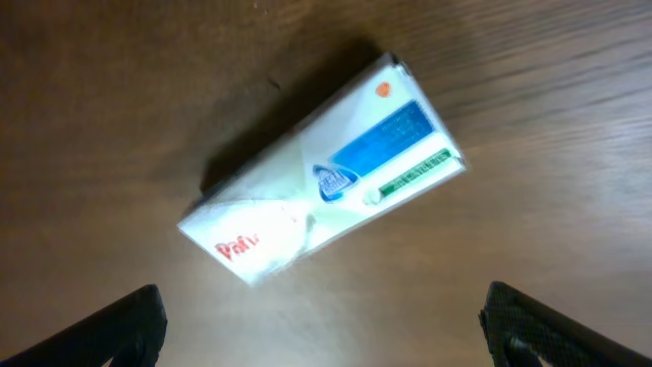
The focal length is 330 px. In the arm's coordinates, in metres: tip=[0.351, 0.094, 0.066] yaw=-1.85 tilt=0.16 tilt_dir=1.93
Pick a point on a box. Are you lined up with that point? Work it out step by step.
Box: pixel (370, 152)
Where the gripper would land: (339, 207)
Error right in the image ≈ 0.011 m
Error up in the image ≈ 0.025 m
Image right, in the arm's axes = (cos(yaw), sin(yaw)) = (cos(-1.85), sin(-1.85)) = (-0.276, -0.961)
Image up, in the arm's axes = (-sin(yaw), cos(yaw)) = (0.961, -0.276)
Move = error right × image right + error up × image up = 0.011 × (-0.276, -0.961) + 0.025 × (0.961, -0.276) = (0.021, -0.017) m
Target = tip + move = (0.351, 0.094) + (0.021, -0.017) = (0.372, 0.077) m
Distance to move = √(0.021² + (-0.017)²) = 0.027 m
Lined up (within 0.02 m)? 0.027 ≥ 0.02, so no
